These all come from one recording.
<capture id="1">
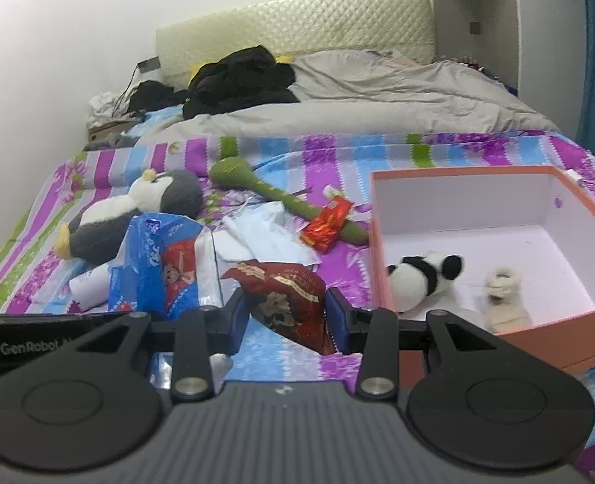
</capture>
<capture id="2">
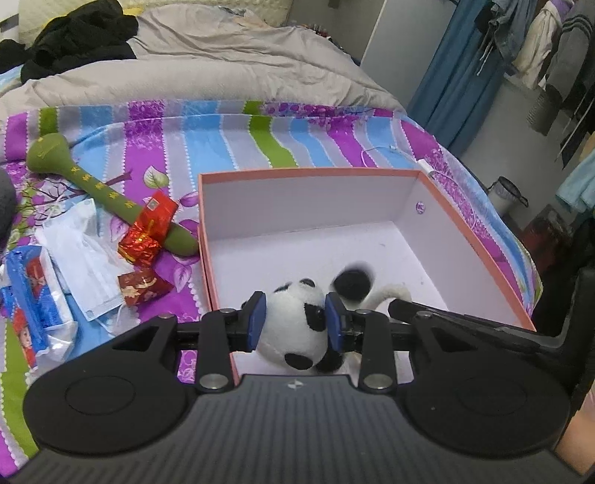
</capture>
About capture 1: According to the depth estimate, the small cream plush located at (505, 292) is 35.1 centimetres from the camera.
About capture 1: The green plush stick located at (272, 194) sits 62.4 centimetres from the camera.
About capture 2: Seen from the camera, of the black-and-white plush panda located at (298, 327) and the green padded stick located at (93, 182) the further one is the green padded stick.
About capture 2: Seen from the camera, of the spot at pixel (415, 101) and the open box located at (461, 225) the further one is the spot at pixel (415, 101).
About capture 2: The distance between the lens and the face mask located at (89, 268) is 27.2 centimetres.
